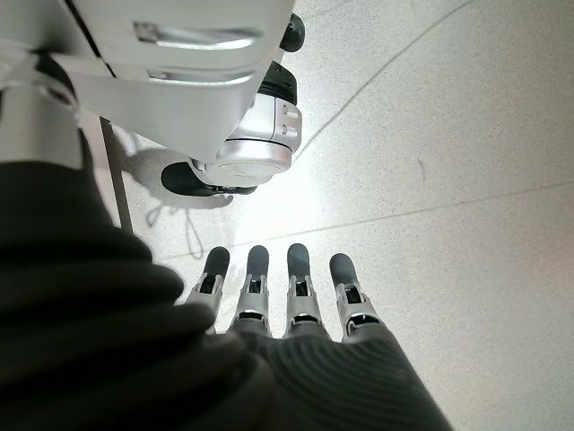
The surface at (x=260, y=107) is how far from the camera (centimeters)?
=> ~21.0 centimeters.
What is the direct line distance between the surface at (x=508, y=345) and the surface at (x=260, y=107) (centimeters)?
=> ~75.0 centimeters.
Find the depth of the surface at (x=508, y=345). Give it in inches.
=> ~22.8 inches.
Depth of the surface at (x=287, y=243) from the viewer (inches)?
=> ~20.5 inches.
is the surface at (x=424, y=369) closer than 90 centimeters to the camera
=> Yes.
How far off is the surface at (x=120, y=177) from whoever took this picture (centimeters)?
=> ~47.6 centimeters.
